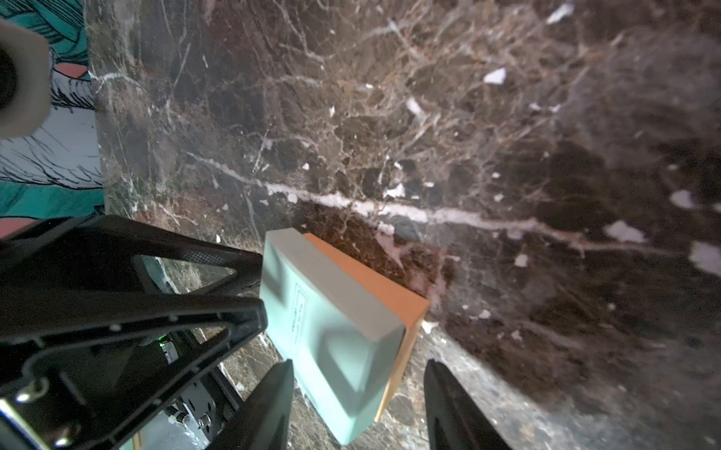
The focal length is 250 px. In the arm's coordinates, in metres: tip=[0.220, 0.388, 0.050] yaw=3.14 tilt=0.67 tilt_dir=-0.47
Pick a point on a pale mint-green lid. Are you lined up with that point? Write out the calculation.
Pale mint-green lid: pixel (324, 331)
Spot straight below the gripper: (358, 375)
Error right in the picture ≈ -0.013 m
Error up in the picture ≈ 0.014 m
Picture right, in the arm's axes = (cos(yaw), sin(yaw)) = (cos(3.14), sin(3.14)) = (-1.000, 0.002)
Picture up, in the arm's axes = (-sin(yaw), cos(yaw)) = (-0.002, -1.000)
Move = error right · picture right + error up · picture up = -0.013 · (-1.000, 0.002) + 0.014 · (-0.002, -1.000) = (0.013, -0.014) m
Goal = tip + move = (0.220, 0.388) + (0.013, -0.014) = (0.233, 0.374) m
Distance to move = √(0.013² + (-0.014)²) = 0.019 m
Lined up (within 0.02 m)? 0.019 < 0.02, so yes
